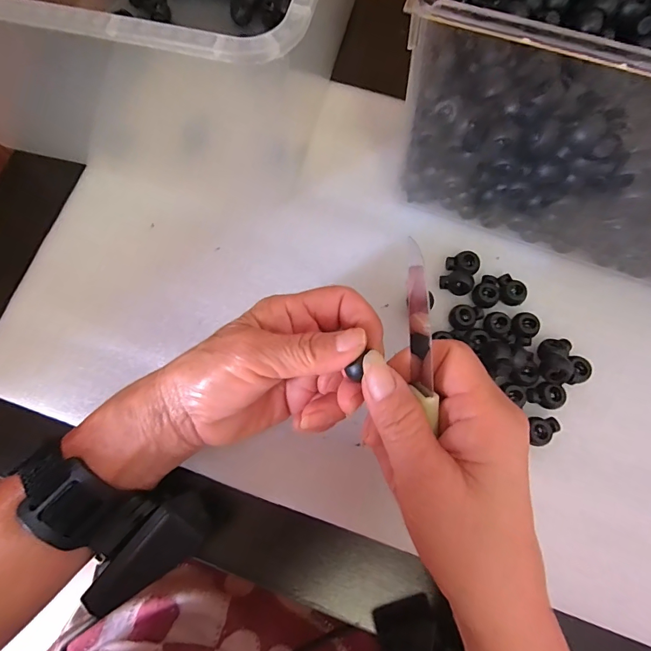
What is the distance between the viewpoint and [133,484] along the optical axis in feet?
0.753

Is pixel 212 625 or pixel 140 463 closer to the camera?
pixel 140 463

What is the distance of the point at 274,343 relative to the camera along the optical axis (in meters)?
0.202

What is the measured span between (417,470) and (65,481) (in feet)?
0.597

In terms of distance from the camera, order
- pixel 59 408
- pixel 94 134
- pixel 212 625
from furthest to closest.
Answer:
1. pixel 94 134
2. pixel 212 625
3. pixel 59 408

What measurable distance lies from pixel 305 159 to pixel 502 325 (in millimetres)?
216

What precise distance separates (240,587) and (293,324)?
0.960 ft

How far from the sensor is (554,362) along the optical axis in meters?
0.265

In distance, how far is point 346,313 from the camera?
225mm

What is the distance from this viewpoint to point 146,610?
348mm

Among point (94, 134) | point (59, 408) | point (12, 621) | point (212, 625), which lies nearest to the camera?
point (12, 621)

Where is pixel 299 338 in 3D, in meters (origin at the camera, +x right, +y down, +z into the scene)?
(-0.014, 0.007, 0.206)

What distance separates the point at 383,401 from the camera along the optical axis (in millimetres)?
190

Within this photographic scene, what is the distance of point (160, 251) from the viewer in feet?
1.087

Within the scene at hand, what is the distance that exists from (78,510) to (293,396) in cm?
12.9

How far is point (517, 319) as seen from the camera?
0.928 feet

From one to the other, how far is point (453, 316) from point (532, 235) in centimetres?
9.2

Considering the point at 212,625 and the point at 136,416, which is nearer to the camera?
the point at 136,416

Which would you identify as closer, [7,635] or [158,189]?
[7,635]

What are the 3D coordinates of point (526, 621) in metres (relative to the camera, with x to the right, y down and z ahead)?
(0.083, 0.123, 0.162)

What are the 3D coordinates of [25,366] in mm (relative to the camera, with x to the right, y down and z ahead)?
(-239, 32, 310)

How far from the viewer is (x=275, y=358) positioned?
201mm

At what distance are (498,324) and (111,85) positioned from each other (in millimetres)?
420
